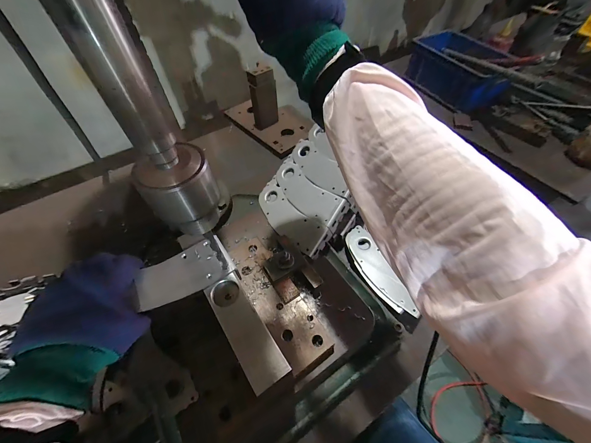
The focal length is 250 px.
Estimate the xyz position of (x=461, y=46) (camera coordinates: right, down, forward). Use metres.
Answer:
(0.581, -0.613, 0.892)

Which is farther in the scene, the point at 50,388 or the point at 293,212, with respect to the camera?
the point at 293,212

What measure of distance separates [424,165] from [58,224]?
0.776 metres

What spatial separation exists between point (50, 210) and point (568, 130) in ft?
4.445

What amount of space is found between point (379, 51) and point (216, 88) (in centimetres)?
93.1

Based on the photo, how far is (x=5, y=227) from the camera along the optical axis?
569 millimetres

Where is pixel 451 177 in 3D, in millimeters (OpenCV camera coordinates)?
(102, -29, 167)

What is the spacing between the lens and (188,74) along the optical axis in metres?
0.994

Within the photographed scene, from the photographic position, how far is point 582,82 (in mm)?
847

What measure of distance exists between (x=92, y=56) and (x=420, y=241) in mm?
218

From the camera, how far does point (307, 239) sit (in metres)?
0.459

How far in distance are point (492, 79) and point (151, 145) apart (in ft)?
2.896

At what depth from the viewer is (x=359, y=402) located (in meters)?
0.380

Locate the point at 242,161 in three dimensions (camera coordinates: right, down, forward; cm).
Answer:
(-14.3, -16.2, 69.2)

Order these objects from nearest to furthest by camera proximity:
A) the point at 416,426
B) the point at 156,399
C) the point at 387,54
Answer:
1. the point at 156,399
2. the point at 416,426
3. the point at 387,54

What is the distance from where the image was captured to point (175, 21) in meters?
0.856

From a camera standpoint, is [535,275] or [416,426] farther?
[416,426]

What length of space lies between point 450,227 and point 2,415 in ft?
1.154

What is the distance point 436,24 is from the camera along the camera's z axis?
56.84 inches

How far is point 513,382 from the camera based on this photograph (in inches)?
5.91

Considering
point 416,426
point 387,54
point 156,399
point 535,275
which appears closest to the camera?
point 535,275

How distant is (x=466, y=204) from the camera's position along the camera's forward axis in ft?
0.531

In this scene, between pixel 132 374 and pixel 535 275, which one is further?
pixel 132 374
